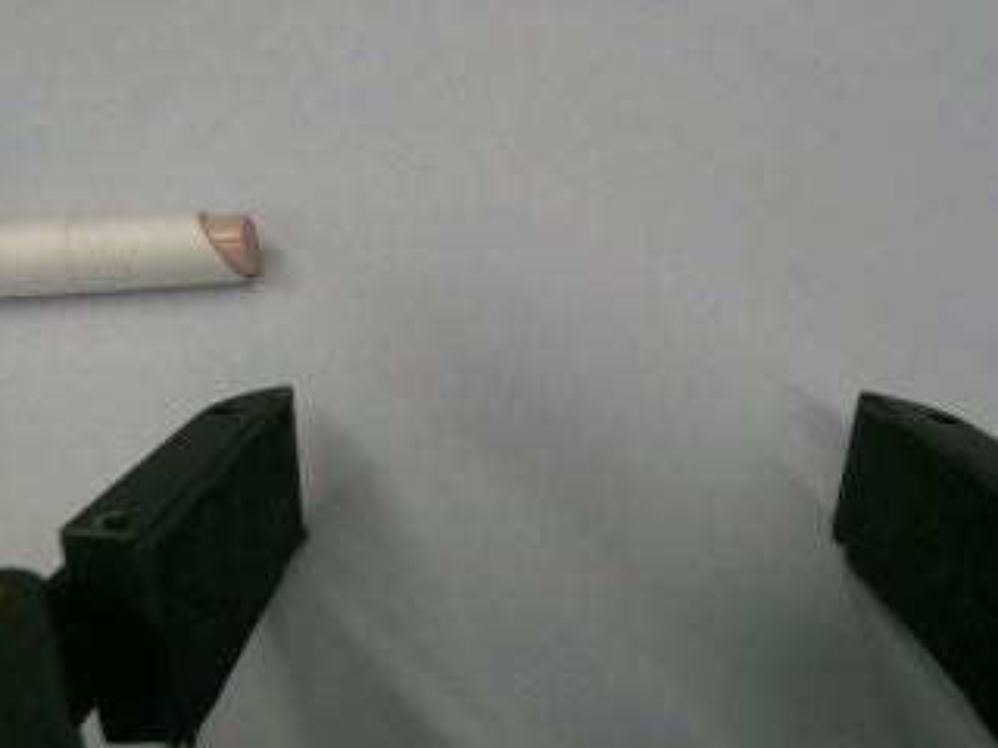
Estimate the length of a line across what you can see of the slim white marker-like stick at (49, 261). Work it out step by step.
Real span ≈ 1.2 cm
Endpoints: (47, 221), (52, 293)
Span in the image = sqrt((52 - 47)^2 + (293 - 221)^2) = 72 px
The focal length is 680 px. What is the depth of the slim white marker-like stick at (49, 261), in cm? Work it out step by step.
Depth = focal length * real span / span in the image = 680 * 1.2 / 72 = 11.3 cm
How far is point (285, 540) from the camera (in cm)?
9.4
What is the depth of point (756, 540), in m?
0.101
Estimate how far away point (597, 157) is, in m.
0.137
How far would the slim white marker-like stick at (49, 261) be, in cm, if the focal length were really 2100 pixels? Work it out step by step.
Depth = focal length * real span / span in the image = 2100 * 1.2 / 72 = 35.0 cm
